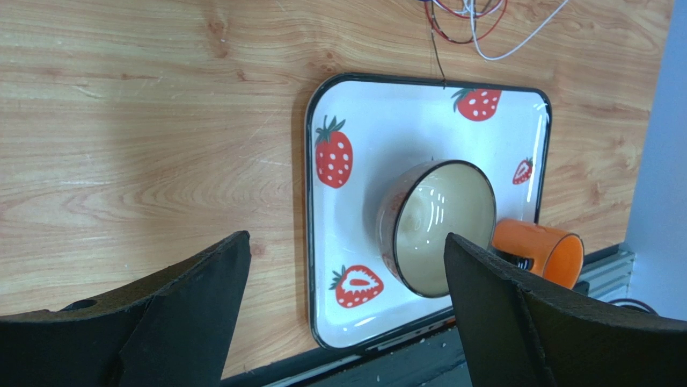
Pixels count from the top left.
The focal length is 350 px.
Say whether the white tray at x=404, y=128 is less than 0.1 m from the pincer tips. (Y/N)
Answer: N
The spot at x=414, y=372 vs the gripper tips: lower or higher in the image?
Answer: lower
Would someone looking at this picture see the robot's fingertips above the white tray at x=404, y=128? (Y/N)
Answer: N
